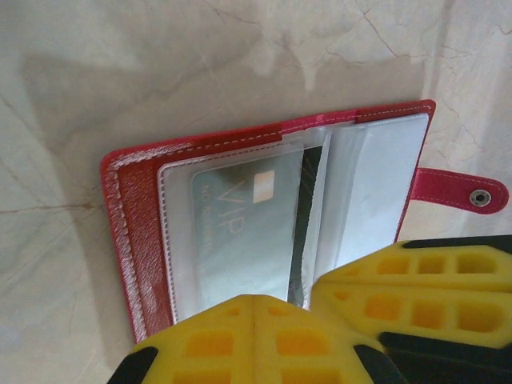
planar end effector move to the grey-green credit card @ (240, 232):
5 millimeters to the left / 10 millimeters up.
the grey-green credit card @ (240, 232) forward separation from fingertips along the approach axis:
28 millimeters.
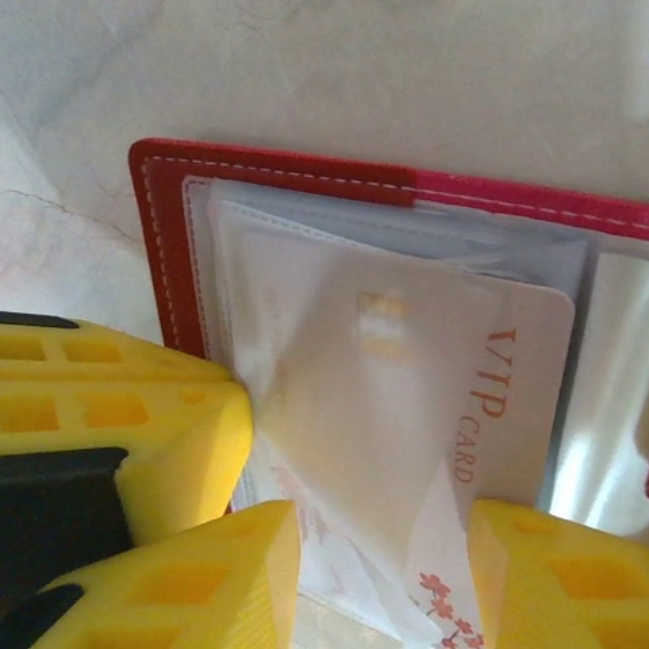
planar end effector move to the white credit card @ (471, 392):
13 millimeters to the right / 27 millimeters up.
the card holder @ (166, 244) forward separation from fingertips along the approach axis:
39 millimeters.
